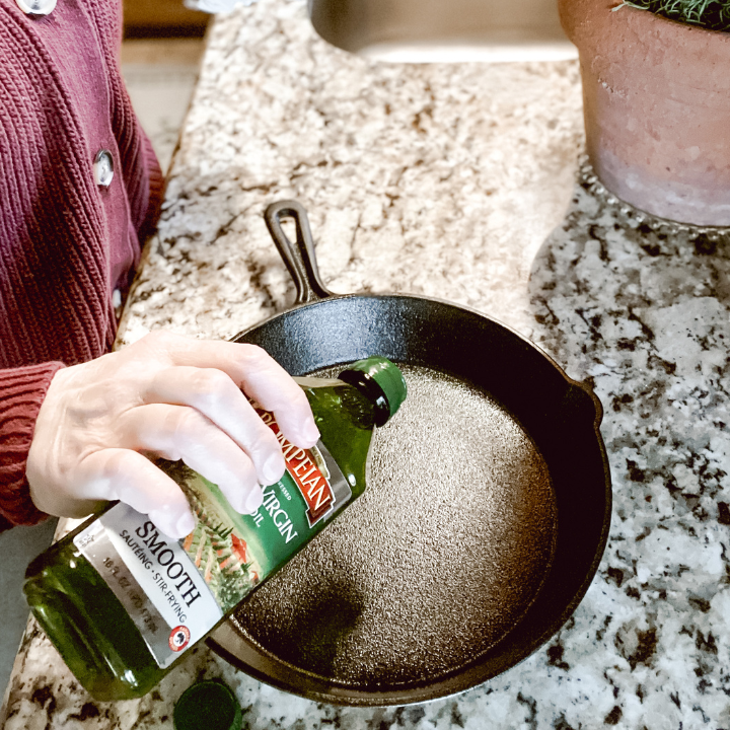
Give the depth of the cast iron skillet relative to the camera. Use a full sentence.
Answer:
Looking through the camera, the cast iron skillet is about 0.537 m away.
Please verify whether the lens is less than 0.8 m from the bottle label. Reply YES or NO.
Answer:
YES
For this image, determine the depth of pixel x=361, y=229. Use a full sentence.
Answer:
Relative to the camera, pixel x=361, y=229 sits at a depth of 0.692 m.
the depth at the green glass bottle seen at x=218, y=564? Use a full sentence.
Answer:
The distance between the lens and the green glass bottle seen at x=218, y=564 is 0.451 m.
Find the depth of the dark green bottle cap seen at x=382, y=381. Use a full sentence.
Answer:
The camera sees the dark green bottle cap seen at x=382, y=381 at a depth of 0.511 m.
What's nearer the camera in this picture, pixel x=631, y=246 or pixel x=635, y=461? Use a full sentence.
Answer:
Between pixel x=635, y=461 and pixel x=631, y=246, the nearer to the camera turns out to be pixel x=635, y=461.
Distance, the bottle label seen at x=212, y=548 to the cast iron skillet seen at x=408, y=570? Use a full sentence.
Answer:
Measured in 3D, the distance from the bottle label seen at x=212, y=548 to the cast iron skillet seen at x=408, y=570 is 0.134 m.
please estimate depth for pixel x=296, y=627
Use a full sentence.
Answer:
The distance from the camera to pixel x=296, y=627 is 0.519 m.
